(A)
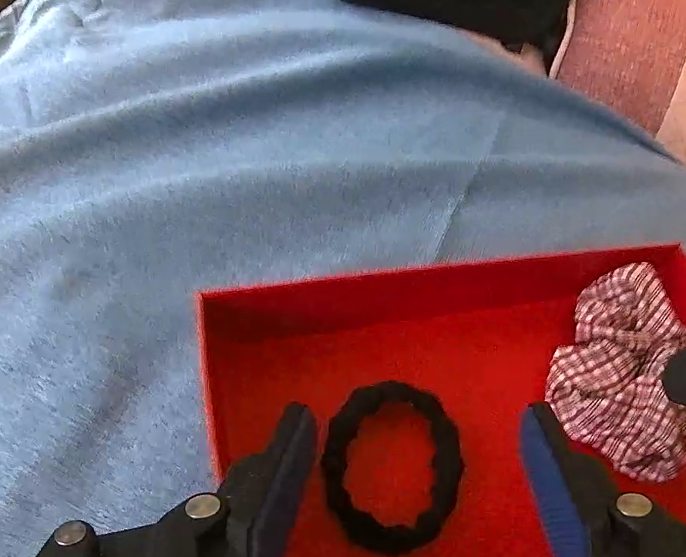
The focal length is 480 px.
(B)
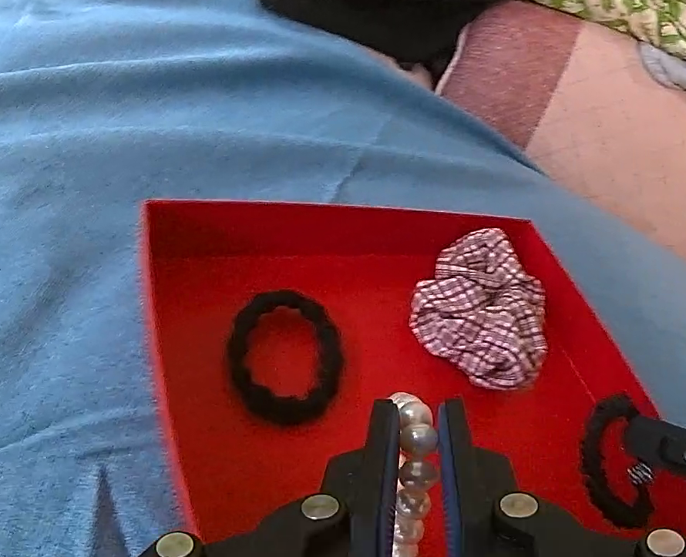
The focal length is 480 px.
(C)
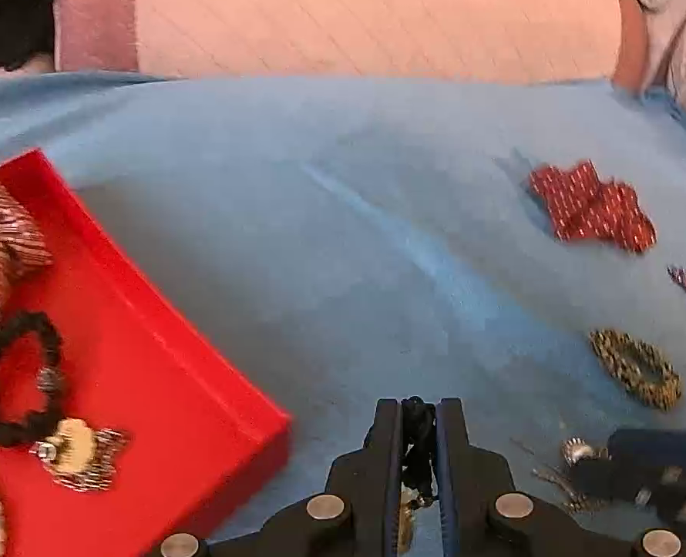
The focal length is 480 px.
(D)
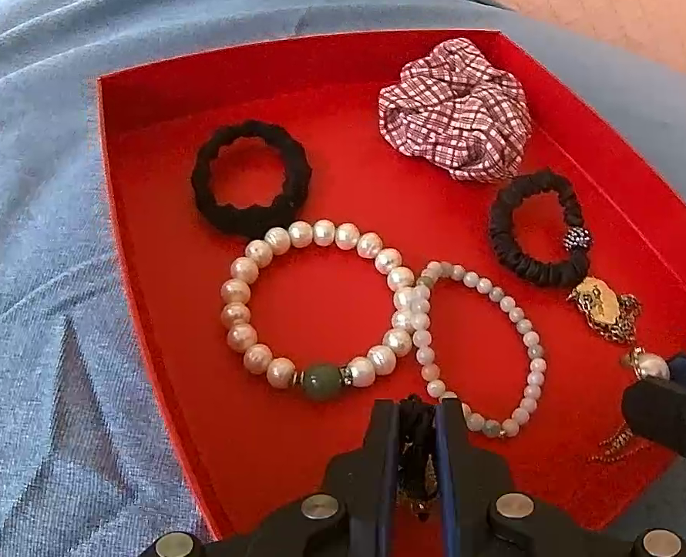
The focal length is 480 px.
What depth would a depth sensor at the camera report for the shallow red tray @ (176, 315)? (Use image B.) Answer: Around 195 mm.
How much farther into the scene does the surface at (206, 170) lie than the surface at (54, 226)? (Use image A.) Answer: Approximately 33 mm.
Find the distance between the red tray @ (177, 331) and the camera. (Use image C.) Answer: Depth: 184 mm.
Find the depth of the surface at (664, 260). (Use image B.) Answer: Depth: 436 mm.
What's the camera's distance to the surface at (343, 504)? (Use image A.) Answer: Estimated at 143 mm.
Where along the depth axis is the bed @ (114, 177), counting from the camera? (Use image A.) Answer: Somewhere near 221 mm.
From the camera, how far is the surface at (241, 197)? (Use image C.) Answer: Roughly 289 mm from the viewpoint.
